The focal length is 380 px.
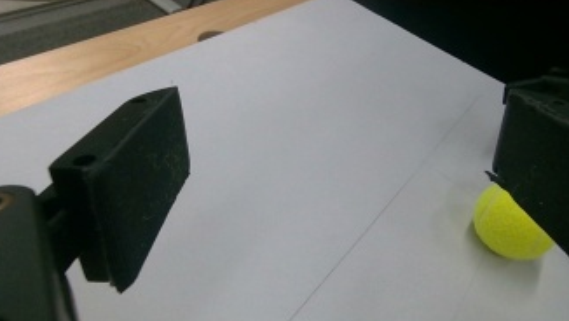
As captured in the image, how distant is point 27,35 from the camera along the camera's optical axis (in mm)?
1512

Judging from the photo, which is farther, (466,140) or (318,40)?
(318,40)

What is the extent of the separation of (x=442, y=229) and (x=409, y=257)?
5.0 centimetres

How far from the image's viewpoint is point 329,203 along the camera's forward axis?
1.102ft

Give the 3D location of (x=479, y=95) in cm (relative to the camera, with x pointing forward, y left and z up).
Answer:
(50.5, -27.3, 9.2)

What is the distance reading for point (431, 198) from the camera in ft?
1.182

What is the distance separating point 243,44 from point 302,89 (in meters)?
0.108

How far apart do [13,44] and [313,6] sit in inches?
53.87

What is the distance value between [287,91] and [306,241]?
0.634 feet

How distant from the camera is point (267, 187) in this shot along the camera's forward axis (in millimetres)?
337

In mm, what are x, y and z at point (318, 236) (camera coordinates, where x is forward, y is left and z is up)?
(311, -28, -62)

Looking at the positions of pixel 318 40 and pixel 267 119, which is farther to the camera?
pixel 318 40

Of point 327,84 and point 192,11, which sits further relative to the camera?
point 192,11

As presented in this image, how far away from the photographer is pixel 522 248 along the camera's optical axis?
11.46 inches

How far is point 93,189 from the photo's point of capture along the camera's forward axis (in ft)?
0.211

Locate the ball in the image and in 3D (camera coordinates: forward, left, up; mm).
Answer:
(510,224), at (289, -180, -51)

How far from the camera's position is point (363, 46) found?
53.8 cm

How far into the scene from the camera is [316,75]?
18.35 inches
